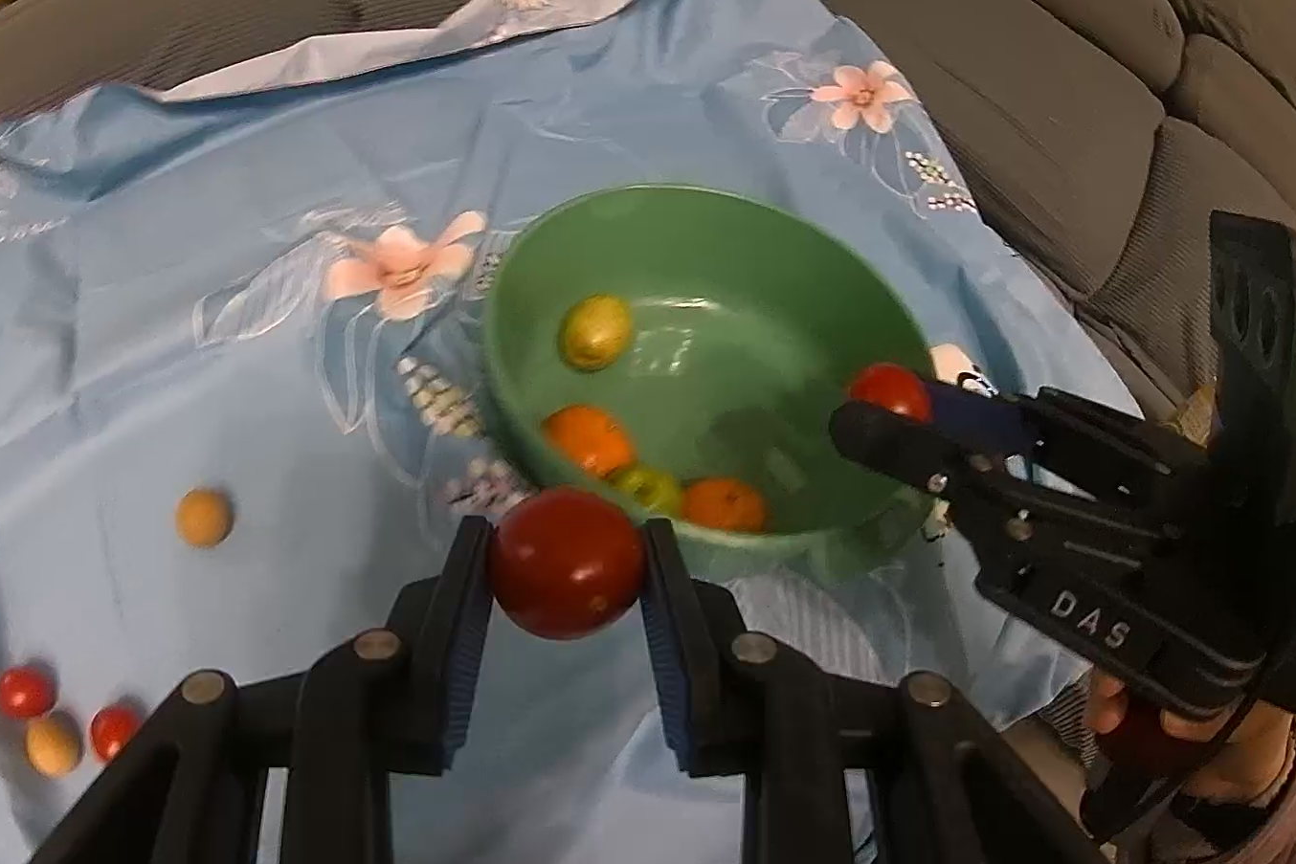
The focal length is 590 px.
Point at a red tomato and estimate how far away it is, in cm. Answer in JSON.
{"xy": [568, 563], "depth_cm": 10.1}
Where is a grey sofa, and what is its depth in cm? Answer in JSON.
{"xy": [1003, 79], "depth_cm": 50.7}
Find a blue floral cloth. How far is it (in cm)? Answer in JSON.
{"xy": [189, 299], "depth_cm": 27.6}
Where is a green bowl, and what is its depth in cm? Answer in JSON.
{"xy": [726, 223], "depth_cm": 30.9}
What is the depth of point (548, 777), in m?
0.168
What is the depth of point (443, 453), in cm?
24.3
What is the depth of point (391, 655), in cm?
7.3
